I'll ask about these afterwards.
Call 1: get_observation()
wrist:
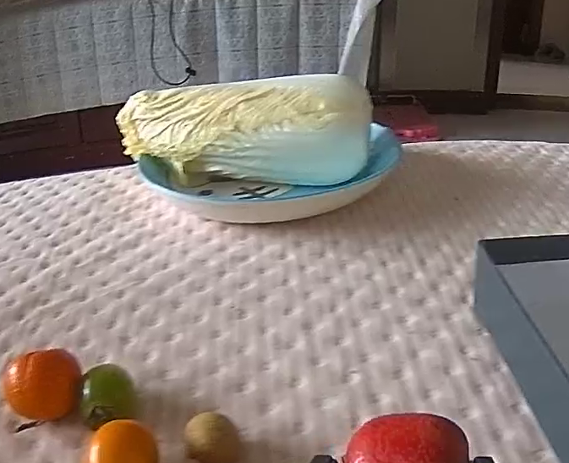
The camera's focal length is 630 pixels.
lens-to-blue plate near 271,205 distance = 0.406 m
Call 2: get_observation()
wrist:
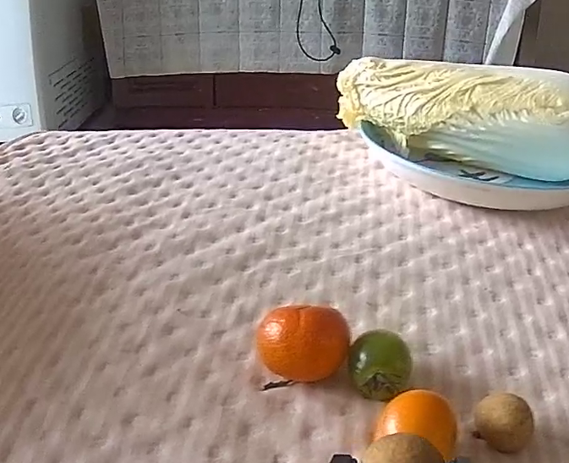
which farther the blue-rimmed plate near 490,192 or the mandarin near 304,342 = the blue-rimmed plate
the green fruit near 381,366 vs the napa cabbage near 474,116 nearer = the green fruit
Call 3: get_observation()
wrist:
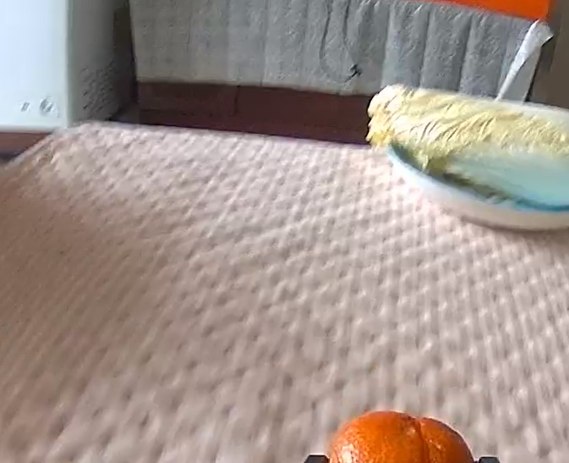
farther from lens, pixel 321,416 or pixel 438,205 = pixel 438,205
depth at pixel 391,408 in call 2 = 0.218 m
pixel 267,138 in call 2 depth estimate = 0.531 m
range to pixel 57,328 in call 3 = 0.330 m
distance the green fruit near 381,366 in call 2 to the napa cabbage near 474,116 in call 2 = 0.240 m
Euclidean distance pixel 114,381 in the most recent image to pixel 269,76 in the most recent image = 1.623 m
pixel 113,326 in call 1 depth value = 0.344 m
